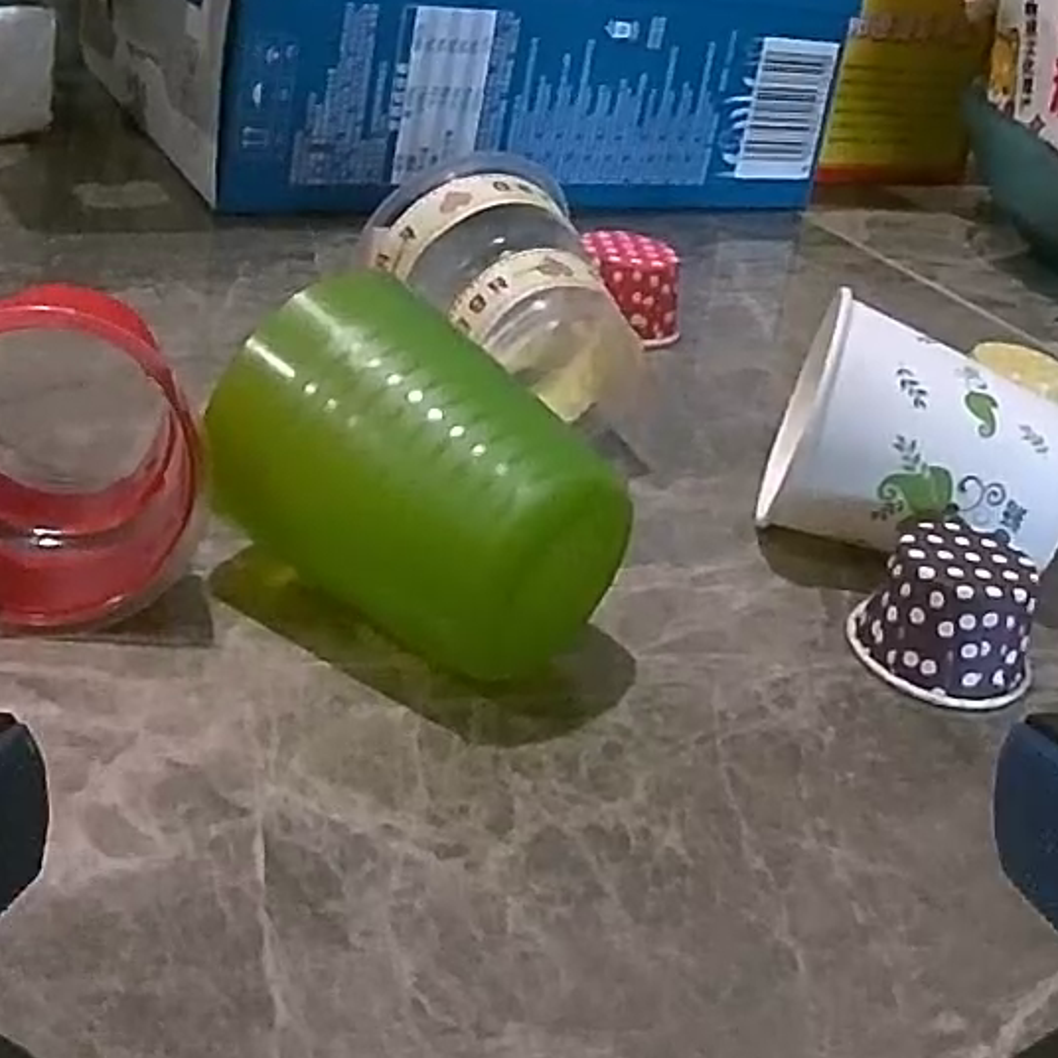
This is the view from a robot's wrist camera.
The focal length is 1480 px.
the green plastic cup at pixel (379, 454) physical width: 6.4 centimetres.
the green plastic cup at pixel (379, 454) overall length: 9.9 centimetres.
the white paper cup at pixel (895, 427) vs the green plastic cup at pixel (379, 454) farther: The white paper cup.
